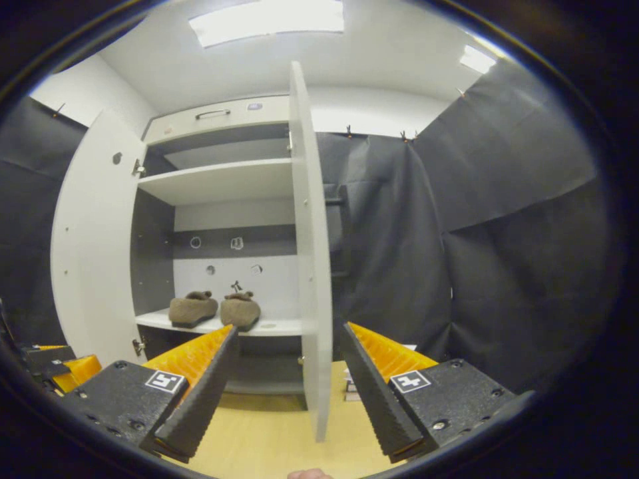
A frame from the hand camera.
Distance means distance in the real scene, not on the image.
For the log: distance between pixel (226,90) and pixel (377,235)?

I'd say 952 millimetres.

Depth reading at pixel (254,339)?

It's about 648 millimetres away.

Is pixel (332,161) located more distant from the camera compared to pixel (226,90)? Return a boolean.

True

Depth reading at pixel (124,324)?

The camera is 321 millimetres from pixel (124,324).

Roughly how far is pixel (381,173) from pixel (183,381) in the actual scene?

My estimate is 1178 millimetres.

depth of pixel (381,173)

The camera is 1064 millimetres from pixel (381,173).

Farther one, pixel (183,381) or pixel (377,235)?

pixel (377,235)

